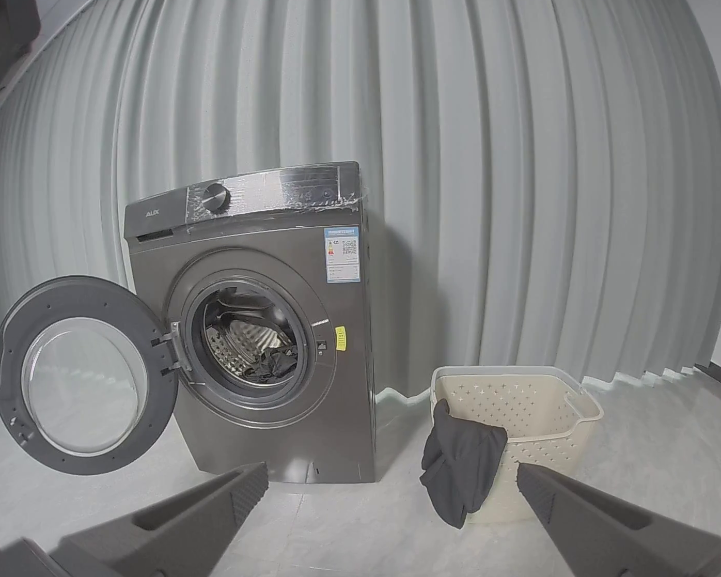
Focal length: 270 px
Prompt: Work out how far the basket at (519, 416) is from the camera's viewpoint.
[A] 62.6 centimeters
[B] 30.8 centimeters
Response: A

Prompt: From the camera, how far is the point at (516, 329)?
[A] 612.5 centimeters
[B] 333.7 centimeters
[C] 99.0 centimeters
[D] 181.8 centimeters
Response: C

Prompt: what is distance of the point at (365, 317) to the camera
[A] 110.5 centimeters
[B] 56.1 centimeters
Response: B

